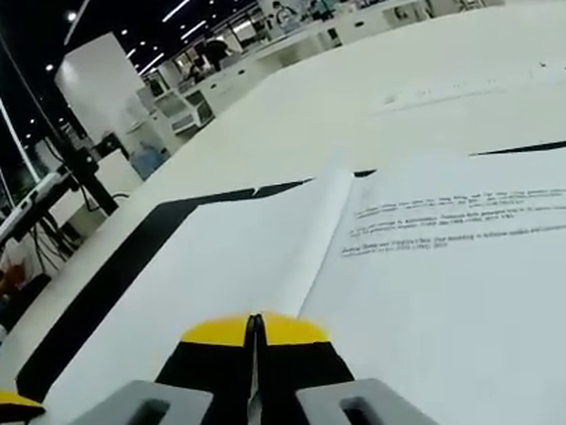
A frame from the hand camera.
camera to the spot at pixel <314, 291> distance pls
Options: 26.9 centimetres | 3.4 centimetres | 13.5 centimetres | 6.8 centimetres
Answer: 13.5 centimetres
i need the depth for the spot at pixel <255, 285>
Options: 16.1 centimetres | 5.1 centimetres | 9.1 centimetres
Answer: 16.1 centimetres
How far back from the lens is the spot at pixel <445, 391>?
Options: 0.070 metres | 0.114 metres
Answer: 0.070 metres
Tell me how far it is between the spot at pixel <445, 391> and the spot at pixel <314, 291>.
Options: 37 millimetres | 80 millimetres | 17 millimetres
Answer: 80 millimetres
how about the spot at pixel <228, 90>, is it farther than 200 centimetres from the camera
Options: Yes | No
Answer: Yes
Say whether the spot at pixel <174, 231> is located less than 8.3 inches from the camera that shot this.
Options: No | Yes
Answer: No
